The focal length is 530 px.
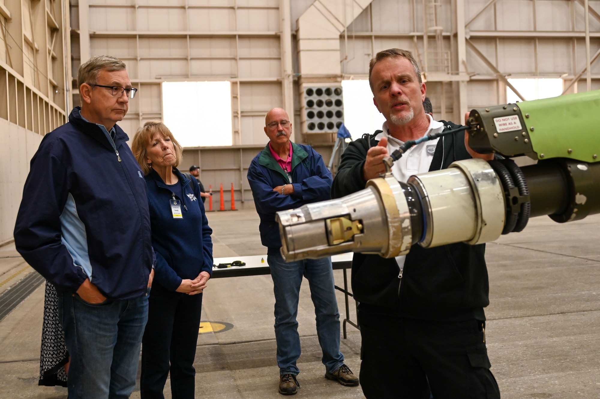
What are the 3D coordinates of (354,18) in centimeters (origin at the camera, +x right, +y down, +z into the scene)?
(195, -648, 1881)

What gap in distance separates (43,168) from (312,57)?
17422 mm

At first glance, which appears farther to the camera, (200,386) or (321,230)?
(200,386)

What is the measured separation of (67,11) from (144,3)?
2489 millimetres

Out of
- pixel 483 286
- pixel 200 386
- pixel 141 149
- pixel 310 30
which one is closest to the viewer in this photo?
pixel 483 286

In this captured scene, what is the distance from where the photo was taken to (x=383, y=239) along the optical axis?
1.05m

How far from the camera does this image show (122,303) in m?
2.10

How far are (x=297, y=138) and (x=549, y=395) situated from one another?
16573mm

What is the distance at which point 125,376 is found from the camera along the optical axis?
7.36 ft

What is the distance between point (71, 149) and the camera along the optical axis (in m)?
1.96

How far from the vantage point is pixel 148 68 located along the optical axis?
18.2 meters

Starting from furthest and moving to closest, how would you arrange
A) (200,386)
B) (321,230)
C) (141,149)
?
1. (200,386)
2. (141,149)
3. (321,230)

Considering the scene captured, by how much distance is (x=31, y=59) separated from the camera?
43.5ft

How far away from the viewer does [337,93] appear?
60.3 feet

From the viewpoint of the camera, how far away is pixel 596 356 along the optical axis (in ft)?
12.0

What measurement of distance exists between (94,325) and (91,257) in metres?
0.27

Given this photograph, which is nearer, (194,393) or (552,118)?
(552,118)

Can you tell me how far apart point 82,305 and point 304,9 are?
18.6m

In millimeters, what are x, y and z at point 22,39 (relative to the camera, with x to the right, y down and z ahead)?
(-6100, -3517, 11562)

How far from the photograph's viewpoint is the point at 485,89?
19.8 metres

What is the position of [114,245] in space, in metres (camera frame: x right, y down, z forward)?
(-0.71, 0.17, 2.00)

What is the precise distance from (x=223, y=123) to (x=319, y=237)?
1824 centimetres

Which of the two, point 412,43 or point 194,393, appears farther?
point 412,43
